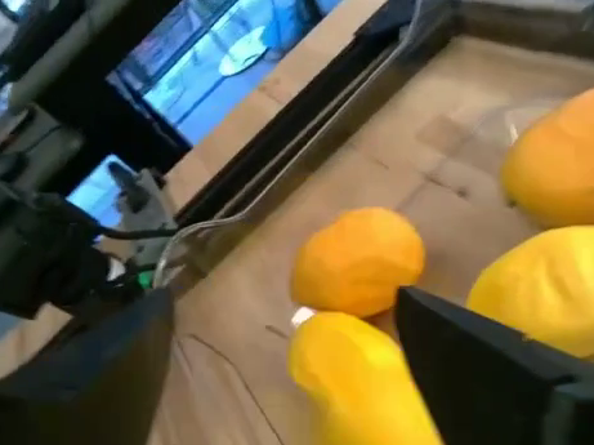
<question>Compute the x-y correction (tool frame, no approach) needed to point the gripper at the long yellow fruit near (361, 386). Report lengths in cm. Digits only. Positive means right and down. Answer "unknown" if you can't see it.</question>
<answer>[3.5, 6.8]</answer>
